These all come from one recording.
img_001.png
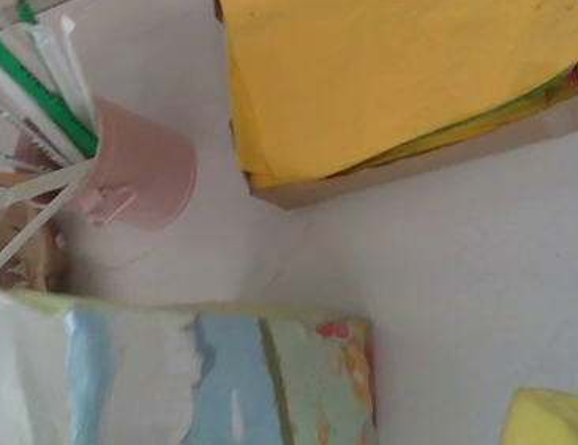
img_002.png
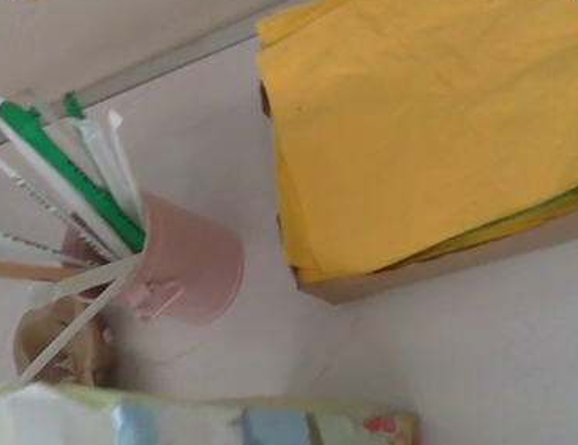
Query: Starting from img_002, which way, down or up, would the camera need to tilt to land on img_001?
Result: Down
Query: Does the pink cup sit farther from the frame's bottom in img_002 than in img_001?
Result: No
